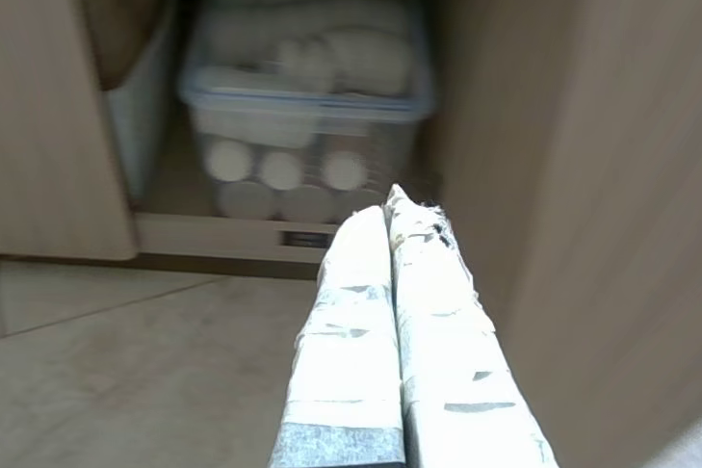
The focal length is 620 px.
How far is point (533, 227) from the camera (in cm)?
52.0
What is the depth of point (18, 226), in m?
0.822
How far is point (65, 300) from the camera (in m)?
0.882
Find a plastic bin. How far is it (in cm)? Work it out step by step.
Position in the image: (302, 134)
Edges: (182, 71), (432, 90)
Size in the image = sqrt((432 - 182)^2 + (90 - 71)^2) = 251 px
Real size: about 30.2 cm
Depth = focal length * real size / size in the image = 620 * 30.2 / 251 = 74.6 cm
